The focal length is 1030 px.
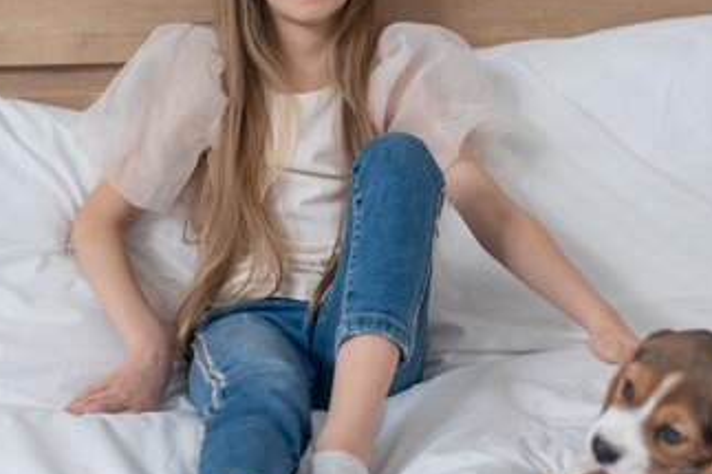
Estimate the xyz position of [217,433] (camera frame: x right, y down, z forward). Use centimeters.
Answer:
(-12, 17, 94)

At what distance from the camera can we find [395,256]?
1060mm

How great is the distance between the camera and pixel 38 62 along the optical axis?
1509 millimetres

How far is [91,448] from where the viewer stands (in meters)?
1.00

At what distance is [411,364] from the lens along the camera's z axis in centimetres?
119

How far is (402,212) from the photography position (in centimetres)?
107

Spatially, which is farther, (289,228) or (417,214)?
(289,228)

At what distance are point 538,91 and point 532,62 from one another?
1.9 inches

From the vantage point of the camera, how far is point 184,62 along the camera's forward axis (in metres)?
1.32

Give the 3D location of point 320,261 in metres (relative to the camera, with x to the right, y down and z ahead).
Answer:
(-0.04, 0.03, 1.29)

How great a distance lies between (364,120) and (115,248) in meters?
0.34

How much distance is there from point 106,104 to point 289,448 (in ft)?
1.83

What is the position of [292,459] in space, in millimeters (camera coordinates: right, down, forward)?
(-56, 200, 943)

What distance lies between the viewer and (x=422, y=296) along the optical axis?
111 cm

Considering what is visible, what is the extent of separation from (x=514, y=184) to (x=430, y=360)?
26 cm

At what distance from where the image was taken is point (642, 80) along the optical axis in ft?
4.50

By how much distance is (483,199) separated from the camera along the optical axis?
125 centimetres

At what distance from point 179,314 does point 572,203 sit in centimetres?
52

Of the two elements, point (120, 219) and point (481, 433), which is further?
point (120, 219)

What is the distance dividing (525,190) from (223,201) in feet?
1.28
